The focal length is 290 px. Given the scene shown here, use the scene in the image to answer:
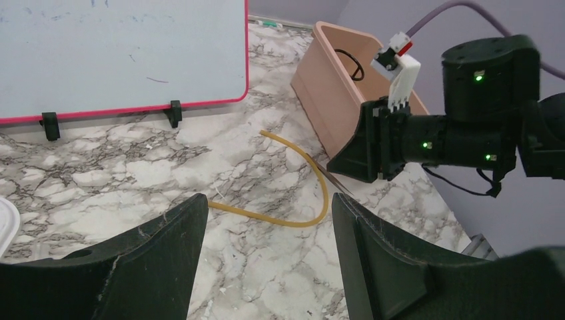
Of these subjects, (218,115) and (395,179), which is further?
(395,179)

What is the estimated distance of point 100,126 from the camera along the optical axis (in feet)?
1.28

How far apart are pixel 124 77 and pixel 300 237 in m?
0.34

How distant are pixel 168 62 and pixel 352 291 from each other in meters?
0.40

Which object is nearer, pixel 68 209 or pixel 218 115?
pixel 68 209

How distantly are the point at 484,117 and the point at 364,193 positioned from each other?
0.35 metres

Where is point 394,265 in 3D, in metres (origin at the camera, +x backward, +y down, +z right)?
(-0.070, 0.025, 0.027)

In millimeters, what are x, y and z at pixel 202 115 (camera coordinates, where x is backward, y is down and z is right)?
(-489, -82, -140)

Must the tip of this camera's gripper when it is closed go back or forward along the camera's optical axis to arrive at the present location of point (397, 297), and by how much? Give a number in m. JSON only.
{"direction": "back", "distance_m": 0.080}

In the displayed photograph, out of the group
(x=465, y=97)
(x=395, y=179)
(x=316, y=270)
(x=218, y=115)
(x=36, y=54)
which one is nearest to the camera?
(x=465, y=97)

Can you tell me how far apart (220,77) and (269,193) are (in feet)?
0.67

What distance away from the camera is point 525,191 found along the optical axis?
643mm

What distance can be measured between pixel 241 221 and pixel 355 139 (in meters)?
0.20

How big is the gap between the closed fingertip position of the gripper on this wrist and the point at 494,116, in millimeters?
234

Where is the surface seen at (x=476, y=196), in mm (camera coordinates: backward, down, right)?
(-722, 83, 482)

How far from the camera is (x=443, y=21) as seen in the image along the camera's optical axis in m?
0.70

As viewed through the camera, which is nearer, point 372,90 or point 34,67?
point 34,67

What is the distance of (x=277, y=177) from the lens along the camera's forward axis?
0.50 metres

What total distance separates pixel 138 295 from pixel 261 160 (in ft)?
1.41

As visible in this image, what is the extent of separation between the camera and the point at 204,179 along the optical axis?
0.43 m

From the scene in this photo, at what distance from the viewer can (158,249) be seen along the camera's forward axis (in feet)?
0.28

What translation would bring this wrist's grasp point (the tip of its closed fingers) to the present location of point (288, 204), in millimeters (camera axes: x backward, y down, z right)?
(-334, 49, 12)

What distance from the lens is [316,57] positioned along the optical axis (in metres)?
0.57

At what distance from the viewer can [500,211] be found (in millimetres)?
688

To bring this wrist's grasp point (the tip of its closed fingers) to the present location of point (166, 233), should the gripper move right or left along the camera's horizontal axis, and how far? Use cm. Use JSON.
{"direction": "left", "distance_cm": 3.1}

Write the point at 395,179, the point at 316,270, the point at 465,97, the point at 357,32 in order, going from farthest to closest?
the point at 395,179, the point at 357,32, the point at 316,270, the point at 465,97

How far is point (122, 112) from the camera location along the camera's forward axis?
0.39 metres
